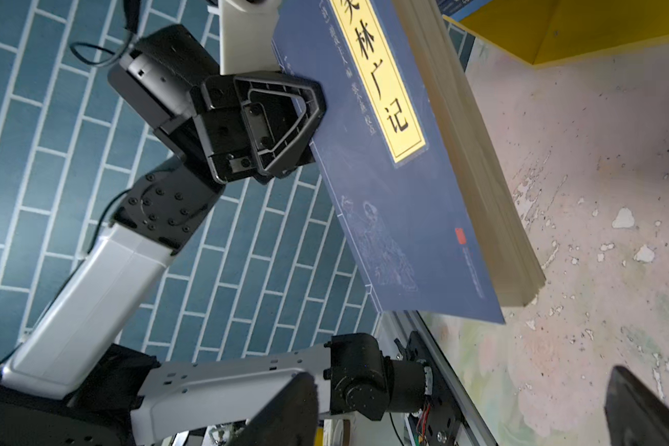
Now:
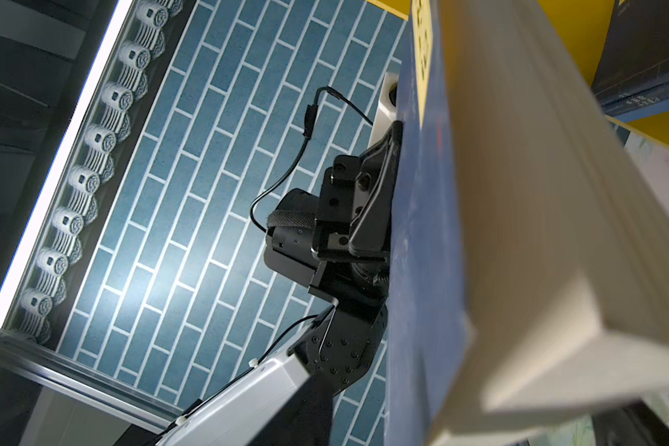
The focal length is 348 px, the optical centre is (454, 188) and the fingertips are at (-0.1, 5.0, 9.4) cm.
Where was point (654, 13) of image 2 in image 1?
out of view
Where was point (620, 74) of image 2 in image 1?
out of view
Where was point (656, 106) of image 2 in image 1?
[473, 3]
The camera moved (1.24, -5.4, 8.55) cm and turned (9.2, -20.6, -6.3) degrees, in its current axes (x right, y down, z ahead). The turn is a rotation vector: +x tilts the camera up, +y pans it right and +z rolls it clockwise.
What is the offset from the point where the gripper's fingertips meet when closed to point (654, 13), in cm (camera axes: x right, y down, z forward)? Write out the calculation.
In image 1: out of view, so can't triangulate
Depth by eye: about 24.2 cm
Right of the camera: about 13.9 cm
Down from the camera: about -11.5 cm
Offset = (right, down, depth) - fingertips = (13.9, -11.5, 24.2) - (-0.1, 5.0, 9.4) = (14.0, -16.5, 14.8) cm
If I closed now, would that point be between the fingertips? no
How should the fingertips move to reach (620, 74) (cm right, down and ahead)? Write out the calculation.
In image 1: out of view, so can't triangulate
Depth by eye: about 27.3 cm
Right of the camera: about 13.0 cm
Down from the camera: about -8.4 cm
Offset = (right, down, depth) - fingertips = (13.0, -8.4, 27.3) - (-0.1, 5.0, 9.4) = (13.1, -13.4, 17.9) cm
If I closed now, would that point be between the fingertips? no
